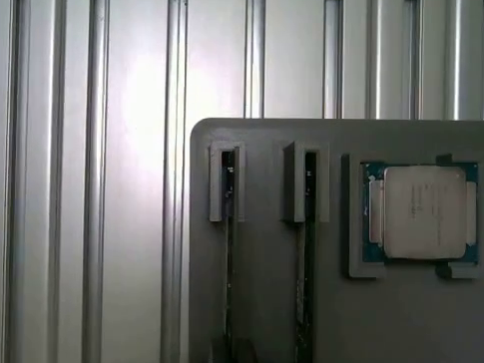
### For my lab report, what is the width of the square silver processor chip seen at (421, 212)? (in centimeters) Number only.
3.9

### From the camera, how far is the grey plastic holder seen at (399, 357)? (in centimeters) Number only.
18.9

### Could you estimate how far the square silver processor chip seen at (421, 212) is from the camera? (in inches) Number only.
6.9

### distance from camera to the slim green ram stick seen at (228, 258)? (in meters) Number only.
0.190

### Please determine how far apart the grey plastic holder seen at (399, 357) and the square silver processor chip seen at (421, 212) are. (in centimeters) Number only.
7.2

